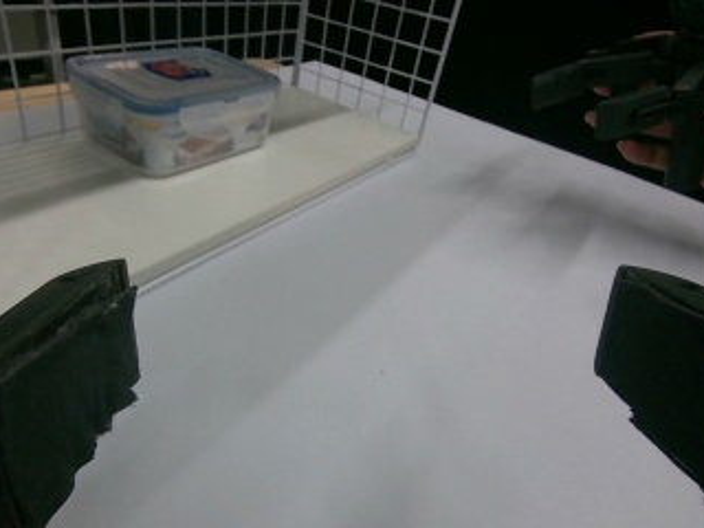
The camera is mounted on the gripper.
Give me the depth of the container located at column 174, row 106. A rough figure will do.
27 cm.
If you measured from the camera, would the surface at column 621, row 441 or the surface at column 496, row 216 be closer?
The surface at column 621, row 441.
how far away is the surface at column 313, row 410 from the camera in this shot
A rough figure will do.
20 cm.
Going by depth from the camera, is the surface at column 64, row 339 the nearer one relative to the surface at column 412, row 201?
Yes.
please estimate depth for the surface at column 487, row 199
A rough figure will do.
41 cm.
